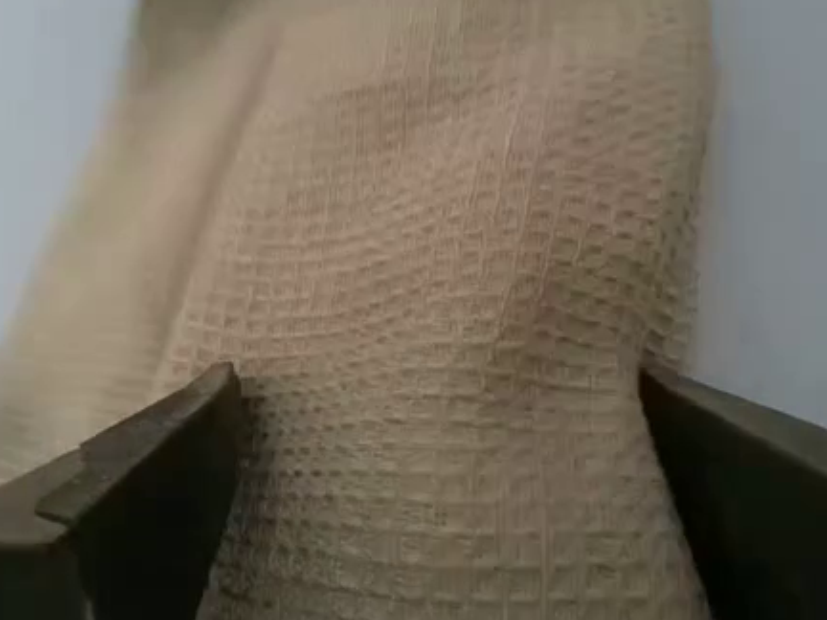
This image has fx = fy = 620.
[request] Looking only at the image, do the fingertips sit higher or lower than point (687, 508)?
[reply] higher
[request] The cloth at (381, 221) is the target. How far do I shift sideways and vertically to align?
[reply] 0.9 centimeters left, 2.8 centimeters up
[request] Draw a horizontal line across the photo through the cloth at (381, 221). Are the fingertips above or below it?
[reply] below
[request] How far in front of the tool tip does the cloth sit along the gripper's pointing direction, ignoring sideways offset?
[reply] 2.3 centimeters
